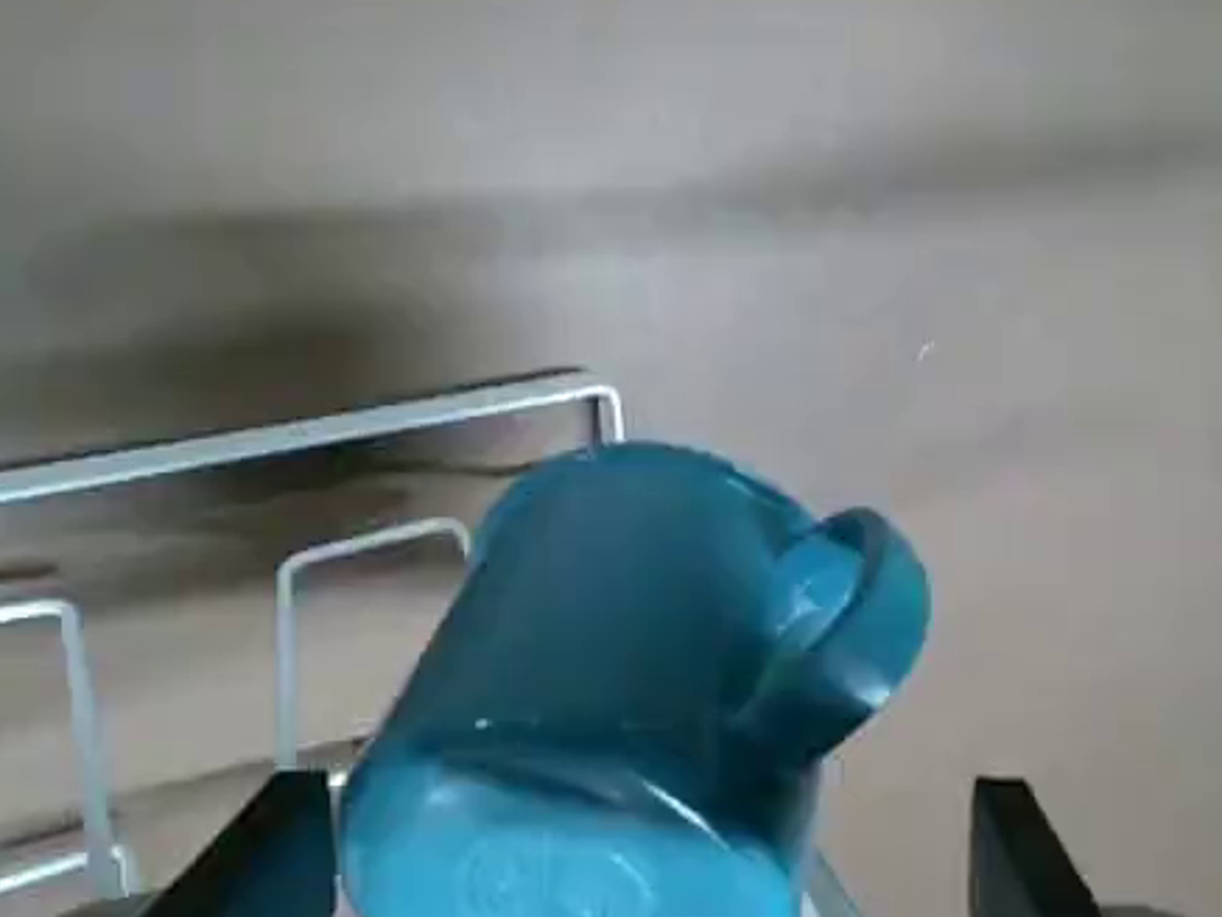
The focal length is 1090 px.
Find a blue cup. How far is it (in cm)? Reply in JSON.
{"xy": [583, 789], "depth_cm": 13.3}
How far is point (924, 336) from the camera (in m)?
0.329
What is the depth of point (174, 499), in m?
0.252
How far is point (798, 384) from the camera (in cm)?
31.6
